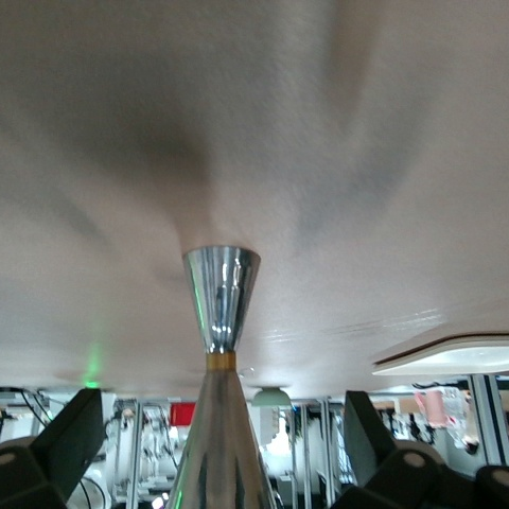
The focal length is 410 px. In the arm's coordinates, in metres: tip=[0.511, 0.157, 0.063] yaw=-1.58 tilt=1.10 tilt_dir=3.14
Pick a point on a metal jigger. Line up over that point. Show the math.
Metal jigger: at (221, 474)
Going straight down, the gripper lands at: (223, 414)
Gap right in the picture ≈ -0.001 m
Gap up in the picture ≈ 0.000 m
Picture right, in the arm's axes = (cos(yaw), sin(yaw)) = (cos(-1.58), sin(-1.58)) = (-0.009, -1.000)
Picture up, in the arm's axes = (-sin(yaw), cos(yaw)) = (1.000, -0.009)
Move = gap right * picture right + gap up * picture up = -0.001 * (-0.009, -1.000) + 0.000 * (1.000, -0.009) = (0.000, 0.001) m
Target = tip + move = (0.511, 0.157) + (0.000, 0.001) = (0.511, 0.158) m
Distance to move = sqrt(0.000^2 + 0.001^2) = 0.001 m
Lined up already (within 0.02 m)? 0.001 < 0.02, so yes
